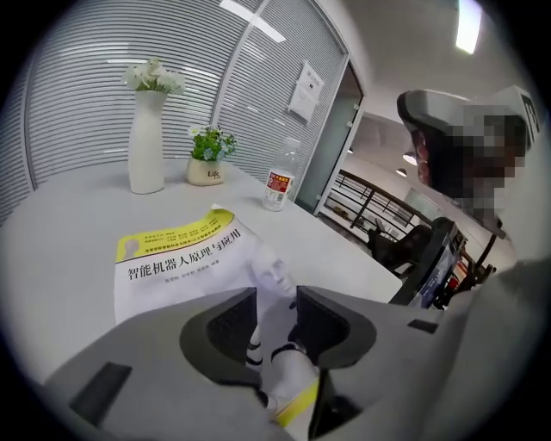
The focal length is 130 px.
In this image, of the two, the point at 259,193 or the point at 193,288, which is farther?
the point at 259,193

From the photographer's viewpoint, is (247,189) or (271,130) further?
(271,130)

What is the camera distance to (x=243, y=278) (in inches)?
5.85

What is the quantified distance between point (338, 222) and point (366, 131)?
272.0 centimetres

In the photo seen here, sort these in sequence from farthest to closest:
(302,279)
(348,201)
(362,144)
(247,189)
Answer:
(362,144) > (348,201) > (247,189) > (302,279)

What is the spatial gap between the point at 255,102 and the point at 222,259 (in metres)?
1.022

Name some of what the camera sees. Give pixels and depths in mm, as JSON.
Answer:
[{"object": "cover", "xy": [177, 258], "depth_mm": 138}]

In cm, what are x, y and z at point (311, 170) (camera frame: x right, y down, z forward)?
(63.2, -91.3, 221.8)

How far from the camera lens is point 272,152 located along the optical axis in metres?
1.056

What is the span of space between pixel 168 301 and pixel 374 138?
14.523ft

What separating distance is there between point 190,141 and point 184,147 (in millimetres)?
49

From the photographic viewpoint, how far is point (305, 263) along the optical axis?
0.705 ft

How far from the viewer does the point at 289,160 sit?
302 millimetres

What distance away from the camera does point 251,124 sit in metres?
0.790

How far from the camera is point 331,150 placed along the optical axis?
1993 mm

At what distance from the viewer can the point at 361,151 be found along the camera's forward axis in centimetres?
313.4

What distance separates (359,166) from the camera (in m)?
3.447

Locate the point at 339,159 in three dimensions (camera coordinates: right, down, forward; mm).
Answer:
(1106, -1078, 2014)
